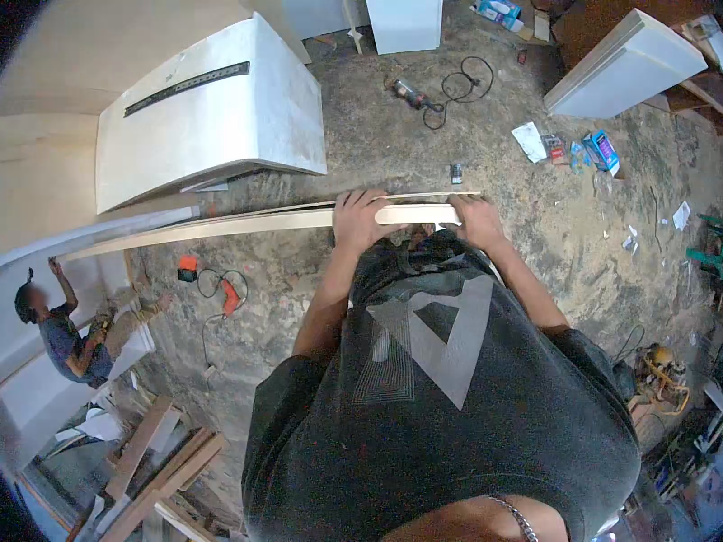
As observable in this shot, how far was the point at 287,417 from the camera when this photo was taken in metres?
0.272

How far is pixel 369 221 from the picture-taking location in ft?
1.651

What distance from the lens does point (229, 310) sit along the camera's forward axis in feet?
5.338

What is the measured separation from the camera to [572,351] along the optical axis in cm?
27.3

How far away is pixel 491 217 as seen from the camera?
45.7 cm

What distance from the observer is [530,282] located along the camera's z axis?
0.404 metres

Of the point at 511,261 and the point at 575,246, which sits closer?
the point at 511,261

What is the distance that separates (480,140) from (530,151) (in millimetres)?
274

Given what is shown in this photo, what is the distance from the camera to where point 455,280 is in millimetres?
394

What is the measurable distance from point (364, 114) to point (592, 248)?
1.439m

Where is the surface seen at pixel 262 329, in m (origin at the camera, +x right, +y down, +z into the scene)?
(-0.615, 0.362, 1.628)

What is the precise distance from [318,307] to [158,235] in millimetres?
814

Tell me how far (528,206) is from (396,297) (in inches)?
46.59

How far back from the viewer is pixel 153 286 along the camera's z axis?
1.685m

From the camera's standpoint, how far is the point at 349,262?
496 millimetres

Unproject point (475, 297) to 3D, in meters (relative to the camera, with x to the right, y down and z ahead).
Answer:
(0.149, 0.035, 0.342)

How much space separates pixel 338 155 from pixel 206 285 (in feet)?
3.795

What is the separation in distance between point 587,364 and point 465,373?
212 mm

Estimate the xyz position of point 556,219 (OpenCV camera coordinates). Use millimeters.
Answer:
(1021, -276, 1189)
